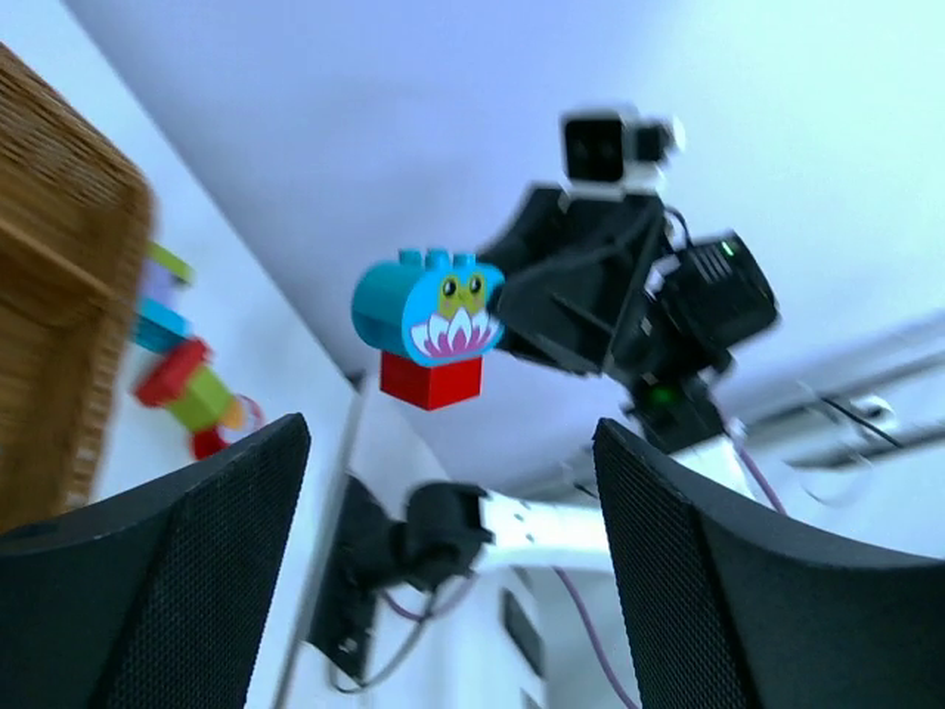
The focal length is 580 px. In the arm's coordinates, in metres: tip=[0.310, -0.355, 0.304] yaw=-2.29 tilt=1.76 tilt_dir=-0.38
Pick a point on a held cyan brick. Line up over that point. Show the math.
Held cyan brick: at (436, 303)
Going straight down, the gripper lands: left of the picture
Gap right in the picture ~ -0.002 m
Gap up in the picture ~ 0.086 m
Picture right, in the arm's axes = (cos(yaw), sin(yaw)) = (cos(-2.29), sin(-2.29)) = (-0.659, -0.752)
Picture up, in the arm's axes = (-sin(yaw), cos(yaw)) = (0.752, -0.659)
Move = gap right * picture right + gap up * picture up = -0.002 * (-0.659, -0.752) + 0.086 * (0.752, -0.659) = (0.066, -0.055) m
Goal = tip + move = (0.310, -0.355) + (0.066, -0.055) = (0.376, -0.410) m
Length of the move = sqrt(0.066**2 + (-0.055)**2) = 0.086 m
Lined up before the move (within 0.02 m)? 0.086 >= 0.02, so no
